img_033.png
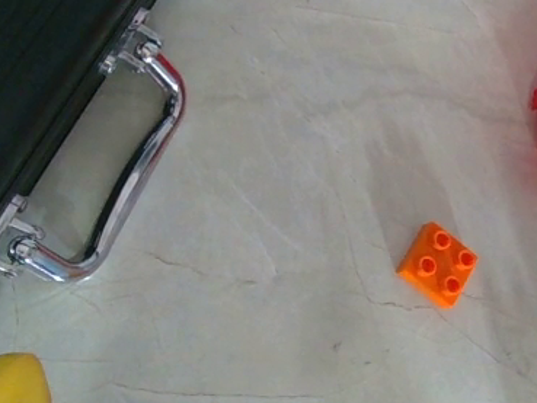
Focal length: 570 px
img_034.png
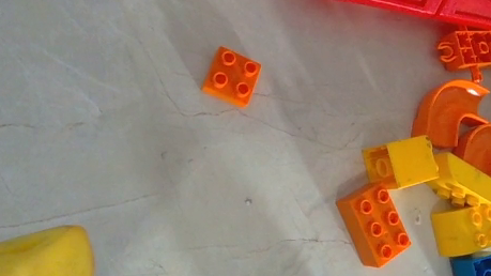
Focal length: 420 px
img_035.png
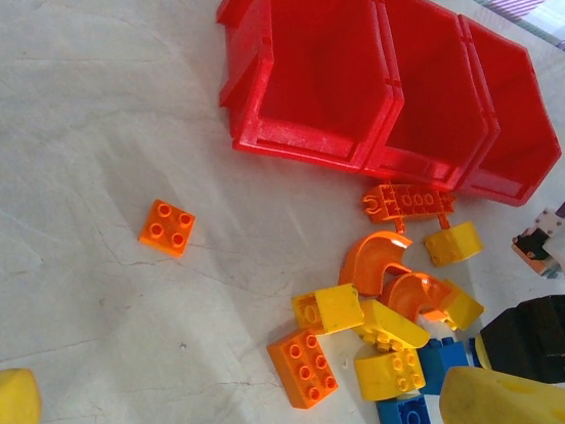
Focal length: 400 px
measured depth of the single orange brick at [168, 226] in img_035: 278 mm
